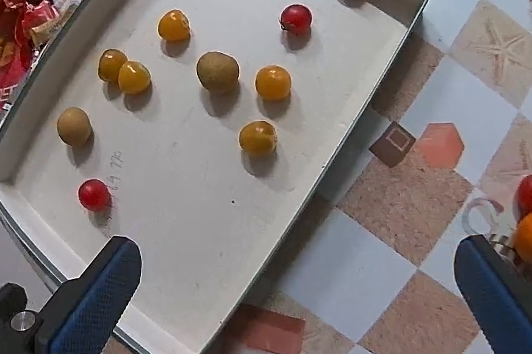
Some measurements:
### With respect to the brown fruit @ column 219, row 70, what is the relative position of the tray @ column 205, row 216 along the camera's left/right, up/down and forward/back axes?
Left: 1.0 centimeters, down: 8.9 centimeters and forward: 0.5 centimeters

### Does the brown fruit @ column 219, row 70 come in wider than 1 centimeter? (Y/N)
Y

